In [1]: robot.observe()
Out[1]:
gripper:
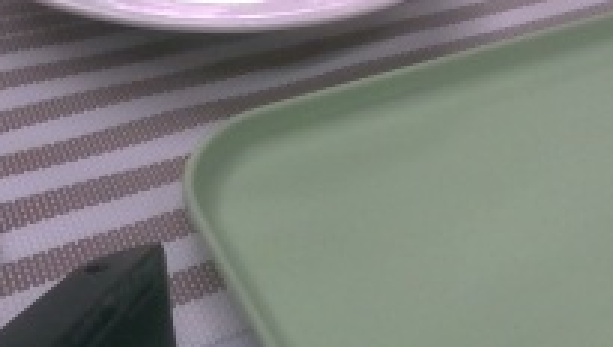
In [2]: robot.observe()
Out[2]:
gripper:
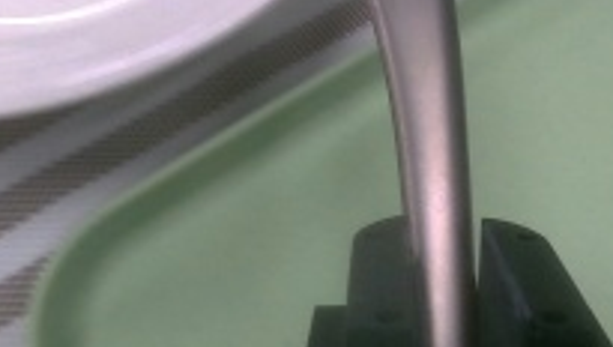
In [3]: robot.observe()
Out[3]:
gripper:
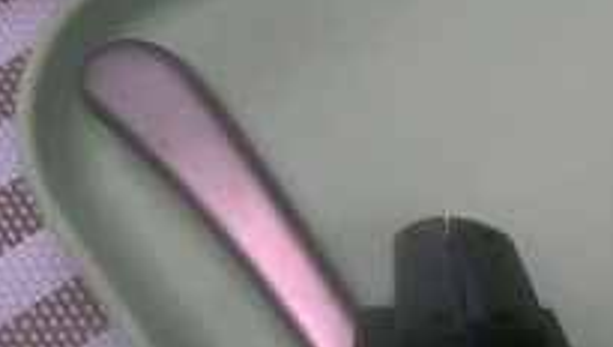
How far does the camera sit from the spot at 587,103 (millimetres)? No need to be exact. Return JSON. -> {"answer_mm": 122}
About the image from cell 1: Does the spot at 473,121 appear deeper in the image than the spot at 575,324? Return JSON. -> {"answer": true}
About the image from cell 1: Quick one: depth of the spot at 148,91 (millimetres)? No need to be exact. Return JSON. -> {"answer_mm": 242}
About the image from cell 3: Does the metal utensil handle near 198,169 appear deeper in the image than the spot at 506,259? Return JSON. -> {"answer": true}
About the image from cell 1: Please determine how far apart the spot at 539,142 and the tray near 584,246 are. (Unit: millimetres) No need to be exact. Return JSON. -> {"answer_mm": 48}
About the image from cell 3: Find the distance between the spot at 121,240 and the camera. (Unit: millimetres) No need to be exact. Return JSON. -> {"answer_mm": 116}
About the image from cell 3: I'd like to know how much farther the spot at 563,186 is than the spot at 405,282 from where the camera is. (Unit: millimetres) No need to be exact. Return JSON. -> {"answer_mm": 35}
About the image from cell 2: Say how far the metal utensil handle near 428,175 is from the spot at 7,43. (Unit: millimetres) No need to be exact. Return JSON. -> {"answer_mm": 127}
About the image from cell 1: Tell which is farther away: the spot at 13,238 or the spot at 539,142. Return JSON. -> {"answer": "spot at 539,142"}
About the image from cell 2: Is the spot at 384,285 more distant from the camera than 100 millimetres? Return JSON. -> {"answer": false}
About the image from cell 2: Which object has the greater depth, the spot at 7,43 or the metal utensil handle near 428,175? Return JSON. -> {"answer": "spot at 7,43"}
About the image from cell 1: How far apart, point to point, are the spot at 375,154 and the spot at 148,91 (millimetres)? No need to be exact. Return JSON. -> {"answer_mm": 86}
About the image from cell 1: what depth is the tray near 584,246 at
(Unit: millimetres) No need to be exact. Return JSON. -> {"answer_mm": 189}
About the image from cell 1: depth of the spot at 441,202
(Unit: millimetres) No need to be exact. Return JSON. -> {"answer_mm": 201}
